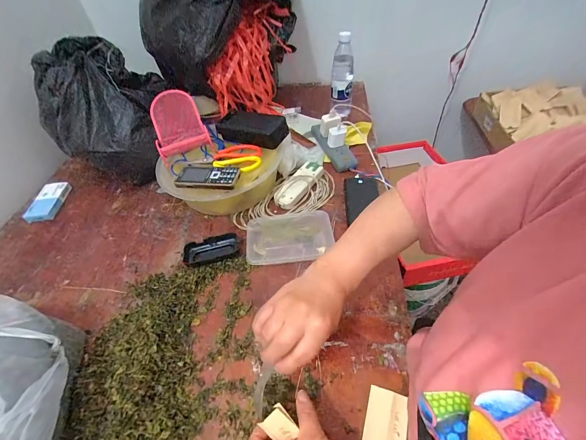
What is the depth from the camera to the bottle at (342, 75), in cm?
84.3
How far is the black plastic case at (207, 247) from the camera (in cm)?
58.1
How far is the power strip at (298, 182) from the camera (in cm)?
67.4
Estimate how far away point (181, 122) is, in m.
0.61
